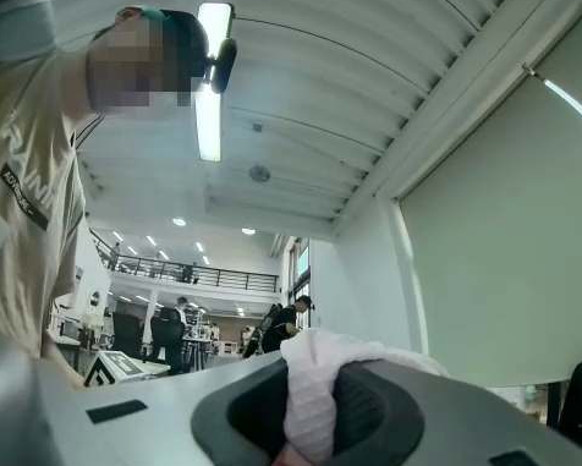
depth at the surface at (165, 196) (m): 2.488
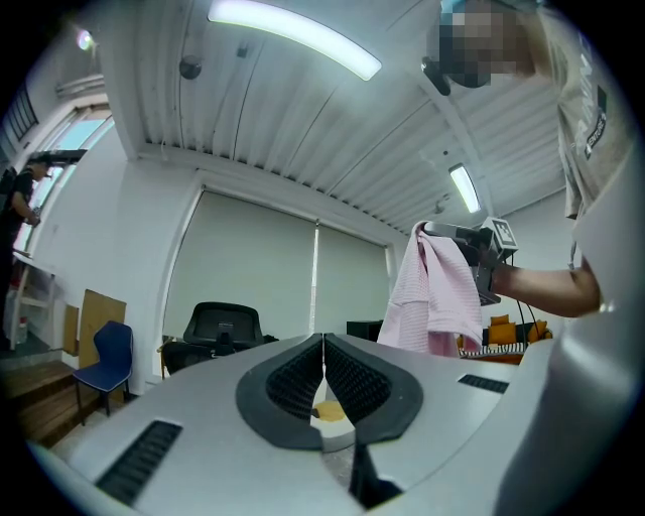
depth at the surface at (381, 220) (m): 2.941
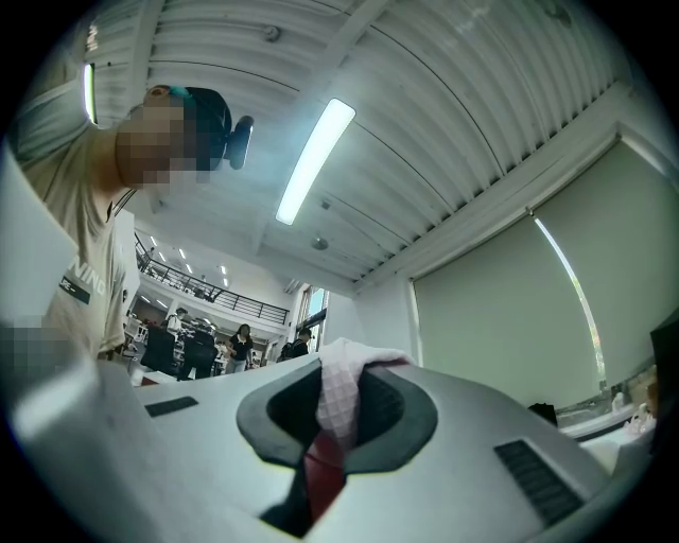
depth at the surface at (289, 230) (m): 2.148
